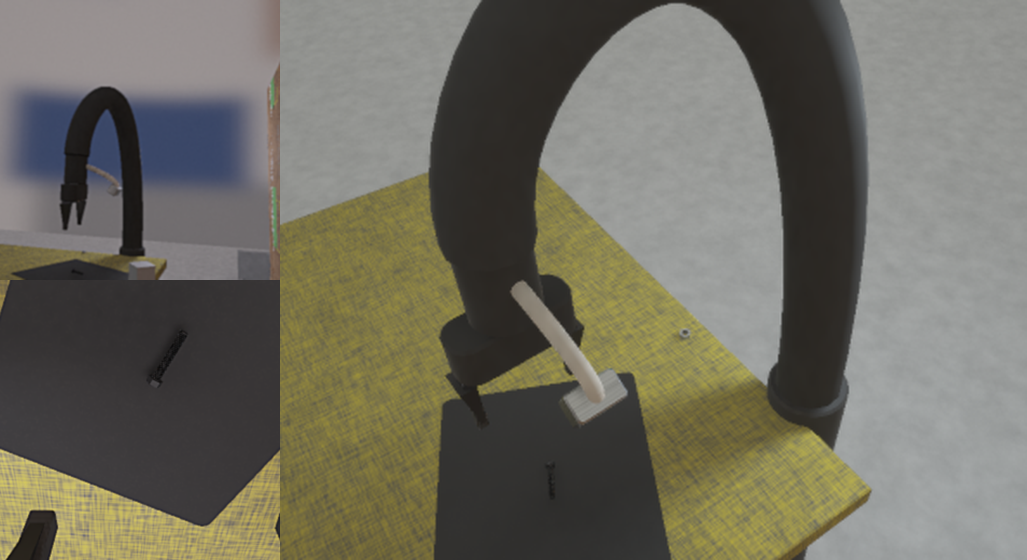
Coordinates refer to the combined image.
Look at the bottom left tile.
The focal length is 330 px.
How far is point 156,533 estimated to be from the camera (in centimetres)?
31.6

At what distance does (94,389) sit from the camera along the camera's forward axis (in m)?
0.23

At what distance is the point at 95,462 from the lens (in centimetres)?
26.9

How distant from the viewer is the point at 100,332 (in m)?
0.21

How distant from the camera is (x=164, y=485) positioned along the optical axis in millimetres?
281

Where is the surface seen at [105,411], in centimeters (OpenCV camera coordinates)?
(-2.6, -0.6, 24.4)

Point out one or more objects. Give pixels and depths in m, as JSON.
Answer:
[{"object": "bolt", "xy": [167, 360], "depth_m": 0.214}]

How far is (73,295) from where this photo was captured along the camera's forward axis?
20.1cm

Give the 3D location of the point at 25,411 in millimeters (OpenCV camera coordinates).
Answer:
(-84, -6, 245)

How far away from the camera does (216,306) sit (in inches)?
7.96

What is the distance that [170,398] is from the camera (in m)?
0.24
